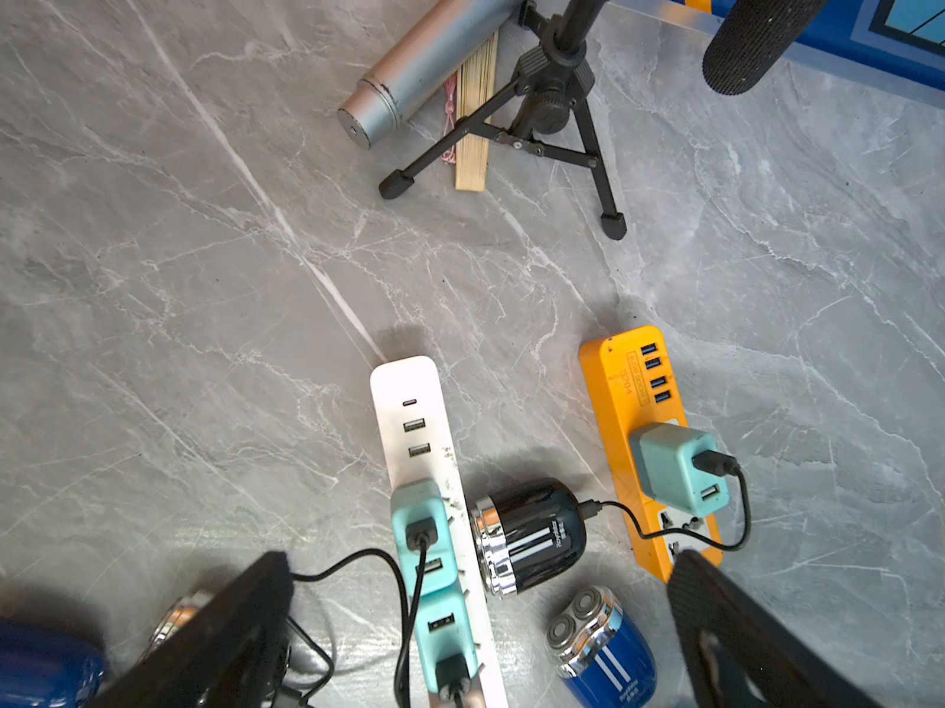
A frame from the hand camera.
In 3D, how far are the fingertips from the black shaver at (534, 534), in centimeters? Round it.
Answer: 16 centimeters
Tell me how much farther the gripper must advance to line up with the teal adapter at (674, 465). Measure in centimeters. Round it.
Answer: 11 centimeters
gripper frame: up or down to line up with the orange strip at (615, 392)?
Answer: down
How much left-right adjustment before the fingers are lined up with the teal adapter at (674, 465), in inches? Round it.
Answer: 4 inches to the right
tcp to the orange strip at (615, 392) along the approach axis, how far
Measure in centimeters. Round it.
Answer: 16 centimeters
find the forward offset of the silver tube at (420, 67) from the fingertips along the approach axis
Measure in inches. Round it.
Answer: 9 inches
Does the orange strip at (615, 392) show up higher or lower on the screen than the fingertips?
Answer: higher
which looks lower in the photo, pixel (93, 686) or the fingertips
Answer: pixel (93, 686)
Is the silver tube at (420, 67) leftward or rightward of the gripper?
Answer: left
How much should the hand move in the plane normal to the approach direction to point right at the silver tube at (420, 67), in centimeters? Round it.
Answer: 4 centimeters to the left, then 12 centimeters up
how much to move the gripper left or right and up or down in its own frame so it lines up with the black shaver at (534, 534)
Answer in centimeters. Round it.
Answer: 3 centimeters to the right, then 11 centimeters down
